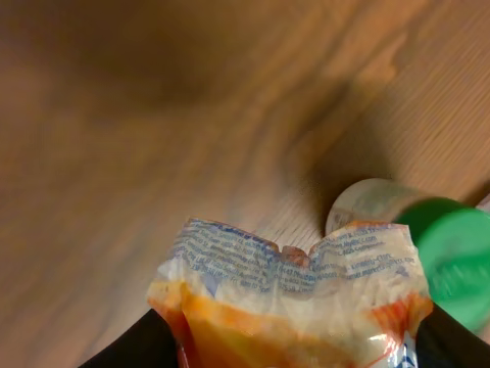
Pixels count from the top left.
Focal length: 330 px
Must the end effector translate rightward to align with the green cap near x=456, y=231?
Yes.

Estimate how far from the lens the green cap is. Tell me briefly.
The green cap sits about 0.154 meters away.

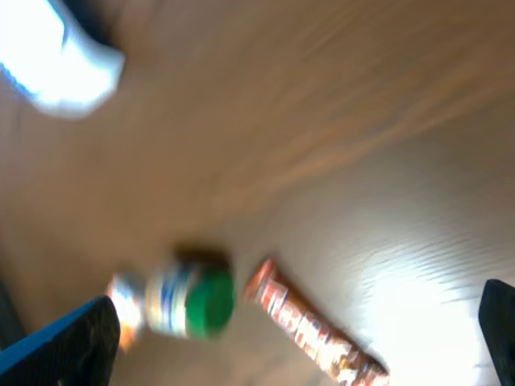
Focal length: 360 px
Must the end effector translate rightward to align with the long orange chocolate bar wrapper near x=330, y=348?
Yes.

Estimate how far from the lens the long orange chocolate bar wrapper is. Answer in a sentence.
The long orange chocolate bar wrapper sits about 0.380 meters away.

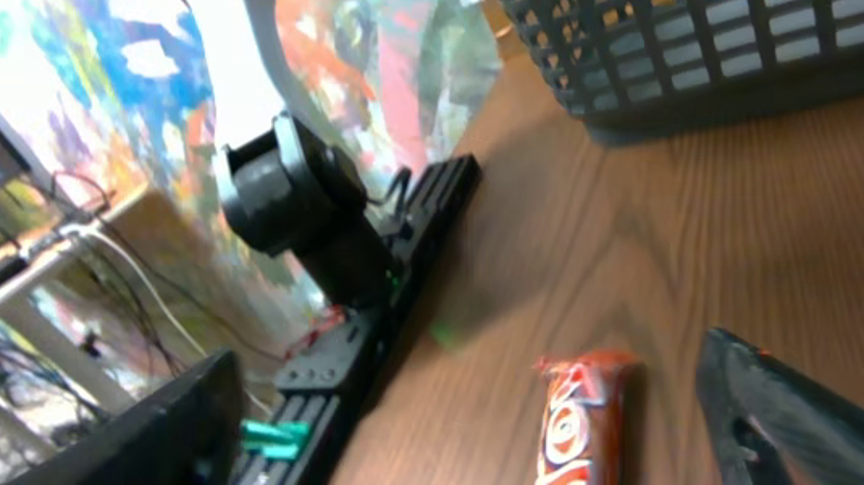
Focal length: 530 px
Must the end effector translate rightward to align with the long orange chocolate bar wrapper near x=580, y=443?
Yes.

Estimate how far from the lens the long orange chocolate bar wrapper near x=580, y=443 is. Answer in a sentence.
The long orange chocolate bar wrapper near x=580, y=443 sits about 0.242 meters away.

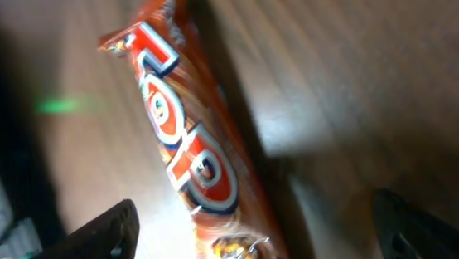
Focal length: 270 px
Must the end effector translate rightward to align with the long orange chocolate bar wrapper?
No.

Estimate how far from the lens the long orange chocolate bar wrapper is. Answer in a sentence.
The long orange chocolate bar wrapper sits about 0.103 meters away.

